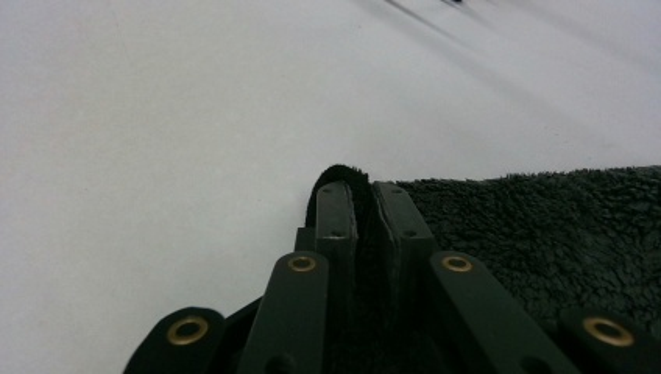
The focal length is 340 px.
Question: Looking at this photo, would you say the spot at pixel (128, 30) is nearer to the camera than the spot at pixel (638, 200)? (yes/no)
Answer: no

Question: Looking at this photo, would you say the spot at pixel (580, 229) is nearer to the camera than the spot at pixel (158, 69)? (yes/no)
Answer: yes

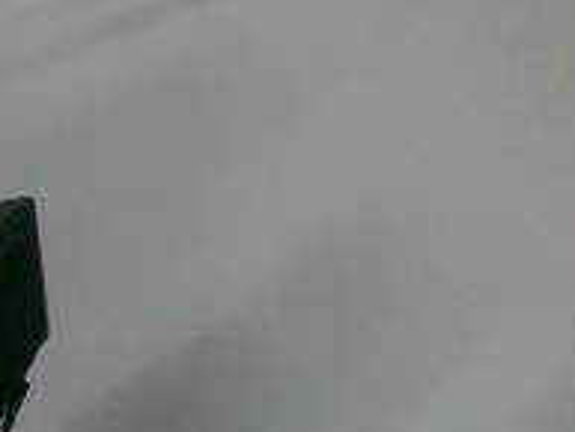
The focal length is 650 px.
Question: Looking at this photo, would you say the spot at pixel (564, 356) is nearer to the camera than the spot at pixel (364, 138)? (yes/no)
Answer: yes

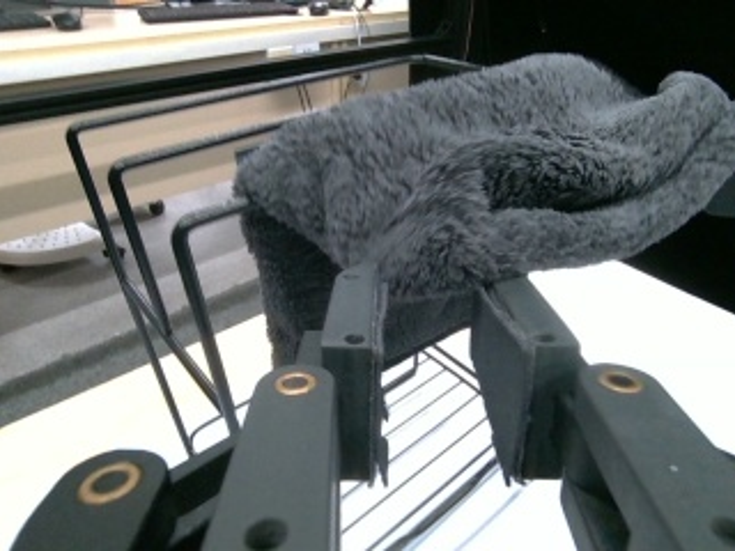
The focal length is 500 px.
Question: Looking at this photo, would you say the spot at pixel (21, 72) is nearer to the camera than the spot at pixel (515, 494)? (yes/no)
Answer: no

